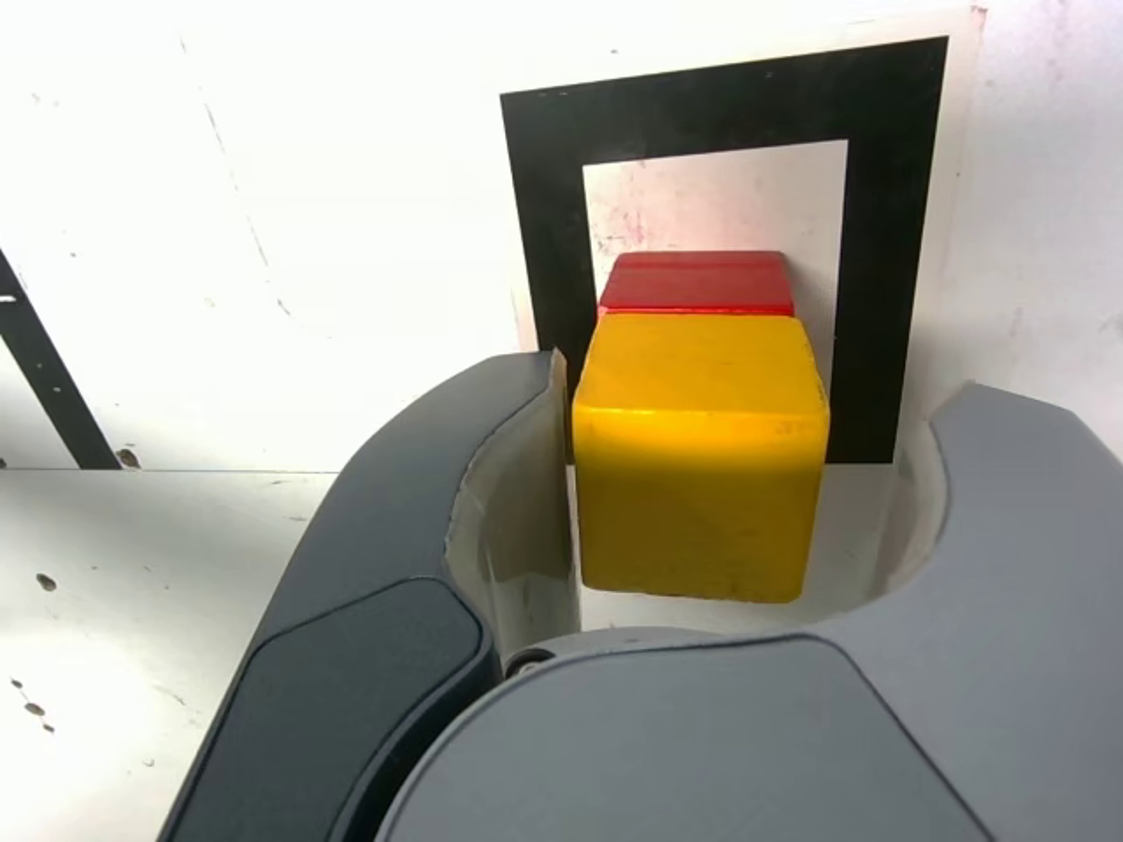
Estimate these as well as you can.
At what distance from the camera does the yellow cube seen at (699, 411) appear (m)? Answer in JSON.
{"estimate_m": 0.106}
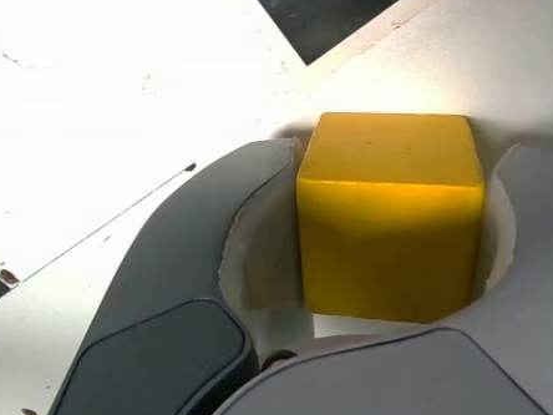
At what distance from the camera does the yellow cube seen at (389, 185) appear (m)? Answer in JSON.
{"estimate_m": 0.103}
